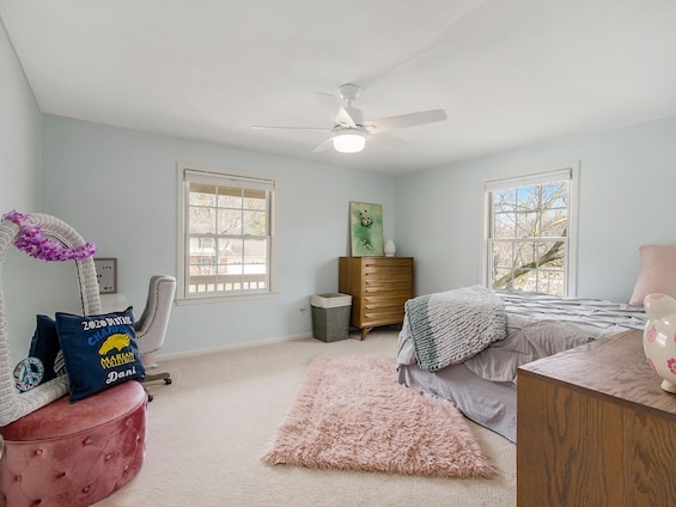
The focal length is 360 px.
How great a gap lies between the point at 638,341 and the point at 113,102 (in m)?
3.59

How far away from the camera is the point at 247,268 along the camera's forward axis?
14.0 feet

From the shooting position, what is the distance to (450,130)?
337 centimetres

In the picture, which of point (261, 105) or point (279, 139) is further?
point (279, 139)

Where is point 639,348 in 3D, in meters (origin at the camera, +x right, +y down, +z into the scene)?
(1.04, 0.33, 1.23)

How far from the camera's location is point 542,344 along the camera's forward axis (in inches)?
81.1

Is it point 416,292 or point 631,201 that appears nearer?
point 631,201

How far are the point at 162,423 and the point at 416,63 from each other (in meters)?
2.79

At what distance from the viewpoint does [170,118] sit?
10.4 ft

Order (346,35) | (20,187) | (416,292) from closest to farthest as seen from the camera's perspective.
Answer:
(346,35), (20,187), (416,292)

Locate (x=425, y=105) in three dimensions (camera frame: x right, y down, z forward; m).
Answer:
(0.68, -1.15, 2.78)

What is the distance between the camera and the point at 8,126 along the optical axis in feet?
6.75

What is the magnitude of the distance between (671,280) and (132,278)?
15.0 ft

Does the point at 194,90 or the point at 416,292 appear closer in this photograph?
the point at 194,90

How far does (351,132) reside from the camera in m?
2.50

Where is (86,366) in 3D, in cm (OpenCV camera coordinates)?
(-123, 56, 179)

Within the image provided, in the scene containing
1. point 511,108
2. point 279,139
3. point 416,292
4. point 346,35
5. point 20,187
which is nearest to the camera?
point 346,35

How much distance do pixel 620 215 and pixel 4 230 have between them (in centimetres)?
436

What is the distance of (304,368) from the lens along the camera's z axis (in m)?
3.42

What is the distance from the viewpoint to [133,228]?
11.5 feet

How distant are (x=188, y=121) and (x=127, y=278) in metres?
1.59

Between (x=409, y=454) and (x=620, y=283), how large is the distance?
2612 mm

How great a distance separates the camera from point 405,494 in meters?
1.68
